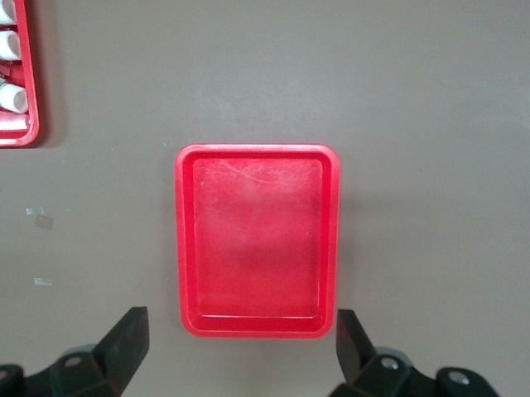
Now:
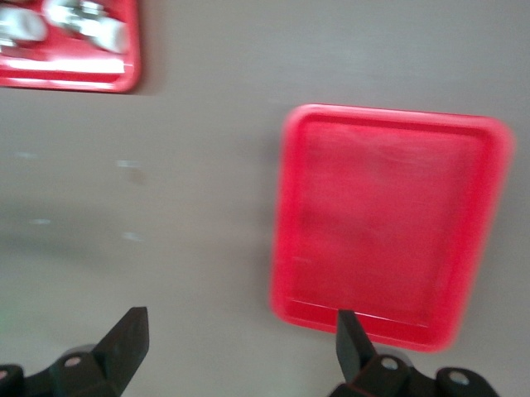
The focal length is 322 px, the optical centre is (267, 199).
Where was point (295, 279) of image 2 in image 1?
[201, 296]
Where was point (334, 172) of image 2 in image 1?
[220, 198]
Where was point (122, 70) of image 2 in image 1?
[25, 127]
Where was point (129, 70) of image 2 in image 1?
[30, 127]
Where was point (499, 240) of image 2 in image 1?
[351, 235]
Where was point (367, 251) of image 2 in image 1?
[256, 260]
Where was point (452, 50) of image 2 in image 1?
[290, 99]
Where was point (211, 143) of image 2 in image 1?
[114, 184]
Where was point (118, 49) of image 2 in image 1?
[18, 109]
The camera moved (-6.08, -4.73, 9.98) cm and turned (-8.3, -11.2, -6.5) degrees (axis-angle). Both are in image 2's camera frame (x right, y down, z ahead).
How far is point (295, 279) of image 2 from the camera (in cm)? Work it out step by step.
Same point in image 1: (201, 296)
Lens distortion: small
Without the rotation = (201, 296) rotated by (8.3, 11.2, 6.5) degrees = (258, 241)
Disparity in y = 241 - 279 = -38 px
Pixels from centre = 241 - 199 = 42 px
Depth = (focal length * move down - pixels from centre * move ahead) / disparity = (322 * (-4.73) - 42 * 9.98) / (-38) = (-1523.06 - 419.16) / (-38) = -1942.22 / (-38) = 51.1 cm
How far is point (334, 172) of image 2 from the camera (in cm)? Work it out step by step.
Same point in image 1: (220, 198)
Lens distortion: small
Without the rotation = (220, 198) rotated by (8.3, 11.2, 6.5) degrees = (286, 149)
Disparity in x = 286 - 334 = -48 px
Pixels from centre = 286 - 267 = 19 px
Depth = (focal length * move right - pixels from centre * move ahead) / disparity = (322 * (-6.08) - 19 * 9.98) / (-48) = (-1957.76 - 189.62) / (-48) = -2147.38 / (-48) = 44.7 cm
